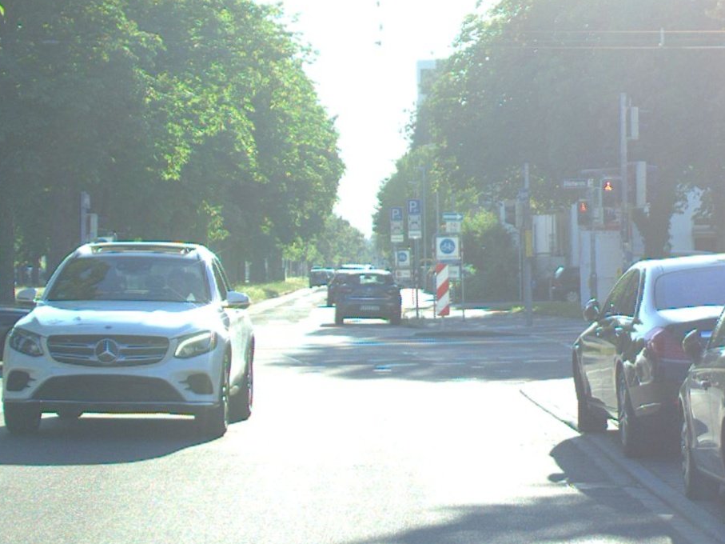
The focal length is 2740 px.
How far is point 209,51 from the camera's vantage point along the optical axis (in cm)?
7509

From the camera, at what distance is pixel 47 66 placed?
231 ft

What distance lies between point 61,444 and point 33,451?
3.10ft

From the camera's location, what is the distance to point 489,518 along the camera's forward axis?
1627 cm

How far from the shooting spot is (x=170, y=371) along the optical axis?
2313 centimetres

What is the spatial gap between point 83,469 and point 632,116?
144 feet

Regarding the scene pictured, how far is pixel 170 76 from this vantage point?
6723cm

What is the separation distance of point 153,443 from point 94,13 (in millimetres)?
47175

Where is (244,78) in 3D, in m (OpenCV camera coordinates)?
(-3.41, -5.53, 79.36)

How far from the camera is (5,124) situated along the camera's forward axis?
64916 millimetres

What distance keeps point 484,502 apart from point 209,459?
12.8 feet

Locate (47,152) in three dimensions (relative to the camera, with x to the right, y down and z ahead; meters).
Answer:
(-7.44, -2.81, 65.21)

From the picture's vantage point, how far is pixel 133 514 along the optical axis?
1657cm

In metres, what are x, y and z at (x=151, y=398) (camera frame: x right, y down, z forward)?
(-1.79, 1.07, 23.36)

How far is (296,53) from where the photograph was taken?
78092mm

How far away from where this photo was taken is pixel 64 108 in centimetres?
6551
